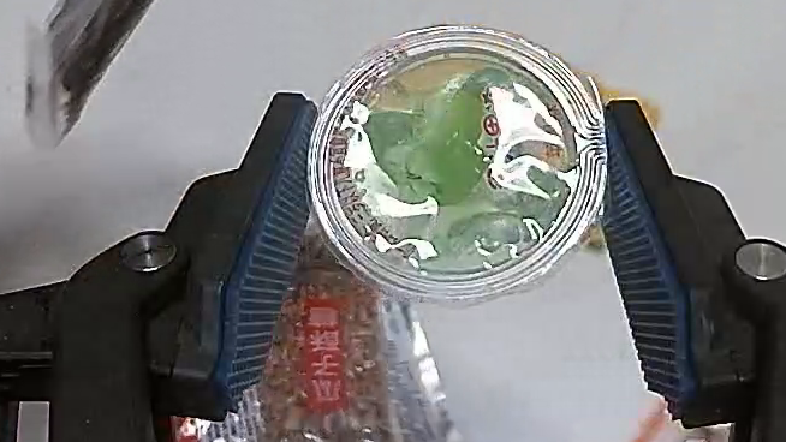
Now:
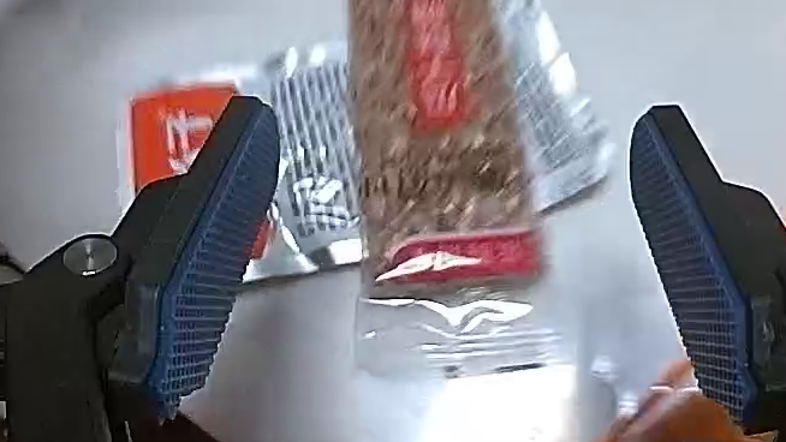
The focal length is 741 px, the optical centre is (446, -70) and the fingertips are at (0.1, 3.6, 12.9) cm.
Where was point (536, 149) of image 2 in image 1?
[399, 429]
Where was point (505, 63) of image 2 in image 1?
[381, 360]
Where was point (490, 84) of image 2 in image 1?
[368, 376]
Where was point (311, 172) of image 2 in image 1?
[227, 429]
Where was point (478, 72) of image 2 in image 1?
[359, 367]
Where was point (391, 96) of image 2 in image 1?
[289, 383]
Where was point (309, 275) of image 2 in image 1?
out of view
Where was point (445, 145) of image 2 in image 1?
[328, 423]
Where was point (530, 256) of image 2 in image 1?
out of view
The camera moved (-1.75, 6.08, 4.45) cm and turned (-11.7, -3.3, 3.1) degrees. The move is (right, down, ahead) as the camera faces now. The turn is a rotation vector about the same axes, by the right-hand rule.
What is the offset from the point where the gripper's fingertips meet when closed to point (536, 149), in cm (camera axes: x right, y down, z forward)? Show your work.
Match in image 1: (399, 429)
Lens distortion: too large to triangulate
Depth by eye: about 18.8 cm
Right of the camera: about 2.4 cm
Down from the camera: about 5.8 cm
Offset = (right, down, depth) - fingertips = (2.4, 5.8, 18.8) - (0.1, 3.6, 12.9) = (2.3, 2.2, 5.9) cm
Between the fingers? no
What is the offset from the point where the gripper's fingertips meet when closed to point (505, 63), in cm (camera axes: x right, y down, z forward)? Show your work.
Match in image 1: (381, 360)
Lens distortion: too large to triangulate
Depth by eye: about 19.2 cm
Right of the camera = (x - centre x) * depth / focal length = (505 - 446) * 19.2 / 741 = 1.5 cm
Down from the camera = (y - centre y) * depth / focal length = (63 - (-70)) * 19.2 / 741 = 3.4 cm
Offset = (right, down, depth) - fingertips = (1.5, 3.4, 19.2) - (0.1, 3.6, 12.9) = (1.4, -0.2, 6.3) cm
Between the fingers? no
